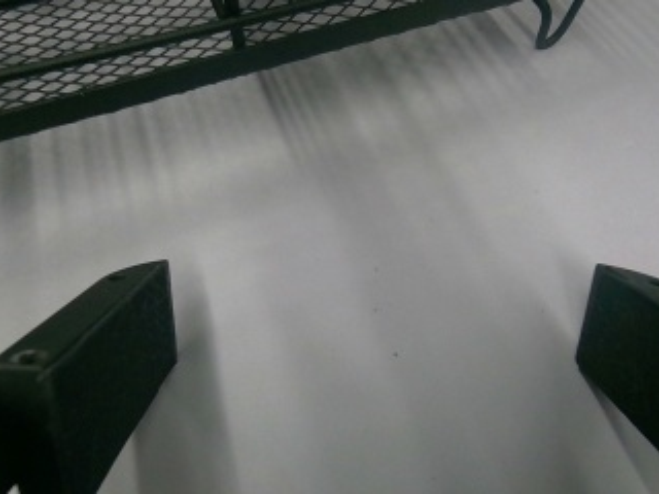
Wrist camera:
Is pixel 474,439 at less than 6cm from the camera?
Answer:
no
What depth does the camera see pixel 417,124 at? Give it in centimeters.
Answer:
about 13.0cm
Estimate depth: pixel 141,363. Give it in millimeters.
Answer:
about 74mm
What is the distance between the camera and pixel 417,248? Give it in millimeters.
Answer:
about 111mm
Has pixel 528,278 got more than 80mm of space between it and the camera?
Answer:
yes
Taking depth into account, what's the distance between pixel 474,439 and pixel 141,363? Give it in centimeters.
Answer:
about 6.6cm
